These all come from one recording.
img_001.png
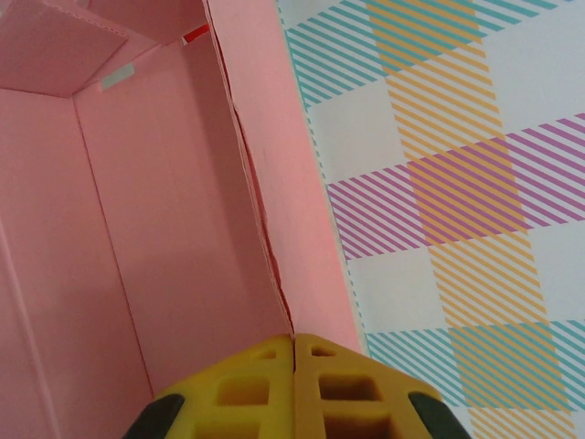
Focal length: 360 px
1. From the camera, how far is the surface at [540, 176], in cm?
30.4 cm.
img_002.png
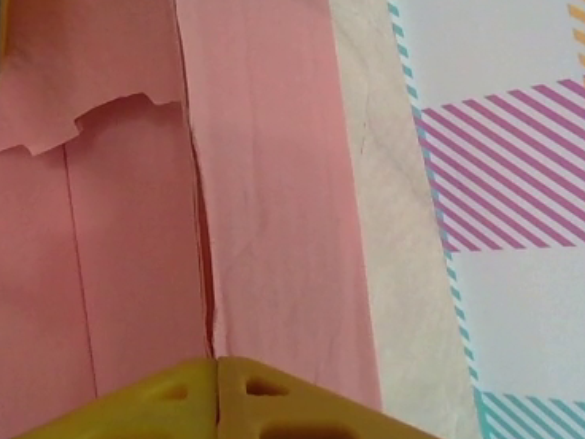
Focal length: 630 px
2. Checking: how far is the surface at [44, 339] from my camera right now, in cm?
16.8 cm.
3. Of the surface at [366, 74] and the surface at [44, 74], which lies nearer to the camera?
The surface at [44, 74].
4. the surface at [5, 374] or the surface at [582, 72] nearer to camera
The surface at [5, 374].
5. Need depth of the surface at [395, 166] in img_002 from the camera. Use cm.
33.4 cm.
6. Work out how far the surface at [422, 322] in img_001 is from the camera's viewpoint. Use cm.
37.9 cm.
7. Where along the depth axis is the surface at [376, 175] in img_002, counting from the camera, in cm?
31.8 cm.
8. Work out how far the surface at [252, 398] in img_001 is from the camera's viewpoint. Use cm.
7.3 cm.
